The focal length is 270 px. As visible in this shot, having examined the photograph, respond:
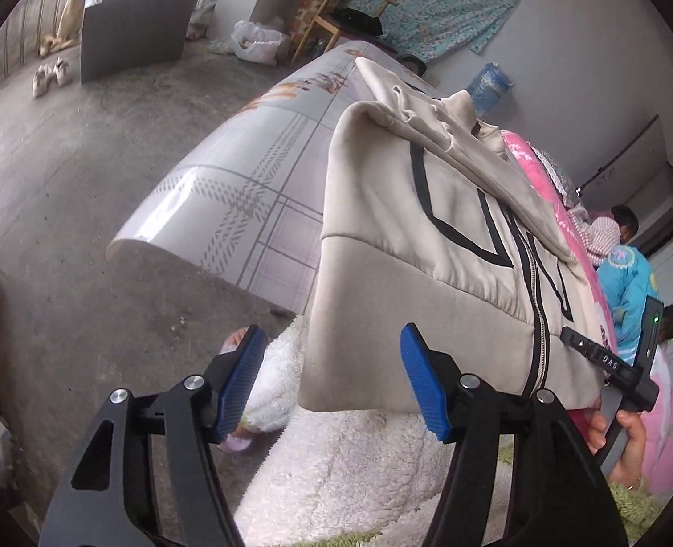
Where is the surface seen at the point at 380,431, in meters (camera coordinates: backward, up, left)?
(-0.168, -0.111, -0.031)

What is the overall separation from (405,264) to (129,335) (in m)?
0.565

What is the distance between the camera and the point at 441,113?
1.100ft

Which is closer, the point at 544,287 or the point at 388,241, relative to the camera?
the point at 388,241

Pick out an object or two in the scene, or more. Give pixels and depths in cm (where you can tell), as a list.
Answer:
- bed (261,210): 13.9 cm
- wooden chair (330,21)
- white plastic bag (256,40): 106.0 cm

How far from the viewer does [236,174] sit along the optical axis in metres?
0.142

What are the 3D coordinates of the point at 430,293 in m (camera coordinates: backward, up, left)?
(-0.168, -0.013, -0.060)

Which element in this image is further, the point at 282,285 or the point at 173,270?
the point at 173,270

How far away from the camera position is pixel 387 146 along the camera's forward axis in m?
0.233

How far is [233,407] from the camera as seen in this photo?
7.3cm

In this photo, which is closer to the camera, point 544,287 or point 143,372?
point 544,287

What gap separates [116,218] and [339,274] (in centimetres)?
69.2

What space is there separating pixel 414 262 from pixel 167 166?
794mm

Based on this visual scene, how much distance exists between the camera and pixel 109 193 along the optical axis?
530mm

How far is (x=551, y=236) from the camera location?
0.358 metres

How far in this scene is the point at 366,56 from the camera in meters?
0.425

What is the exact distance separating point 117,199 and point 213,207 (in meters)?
0.684

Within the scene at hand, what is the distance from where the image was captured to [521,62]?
1235mm
